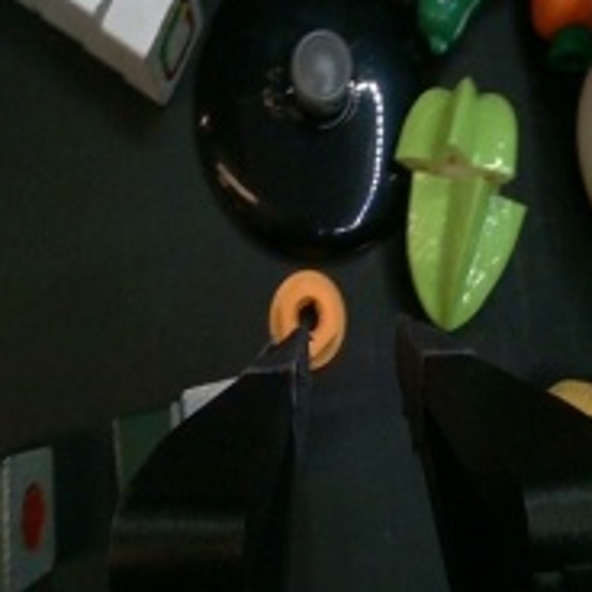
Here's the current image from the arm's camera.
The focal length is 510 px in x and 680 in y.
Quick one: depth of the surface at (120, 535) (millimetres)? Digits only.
73
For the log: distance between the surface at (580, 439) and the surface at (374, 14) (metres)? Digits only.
0.194
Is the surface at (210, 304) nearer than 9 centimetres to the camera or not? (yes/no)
no
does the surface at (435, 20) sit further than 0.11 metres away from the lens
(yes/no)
yes
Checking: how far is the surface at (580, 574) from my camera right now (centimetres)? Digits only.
6.9
